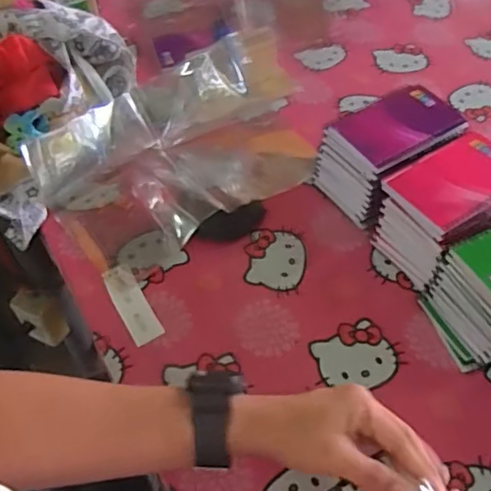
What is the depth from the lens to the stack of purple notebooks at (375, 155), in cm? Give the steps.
Edges: (431, 92), (327, 197)
True size across the view ≈ 17.4 cm
Size in the image = √((431 − 327)² + (197 − 92)²) = 148 px
Focal length ≈ 560 px
Distance = focal length × true size ÷ size in the image = 560 × 17.4 ÷ 148 = 65.8 cm
